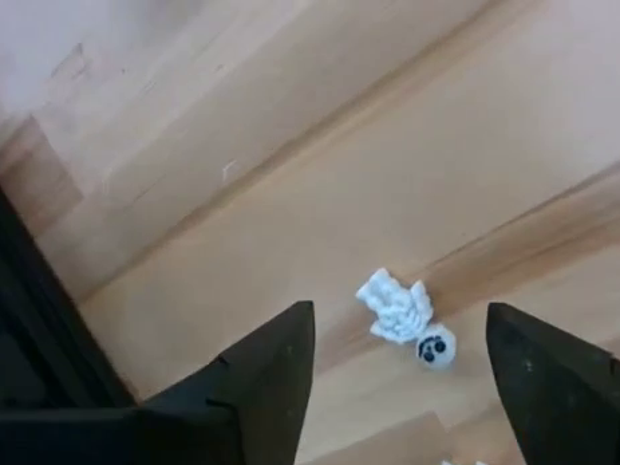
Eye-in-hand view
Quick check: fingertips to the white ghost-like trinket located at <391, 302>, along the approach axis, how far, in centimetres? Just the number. 3.0
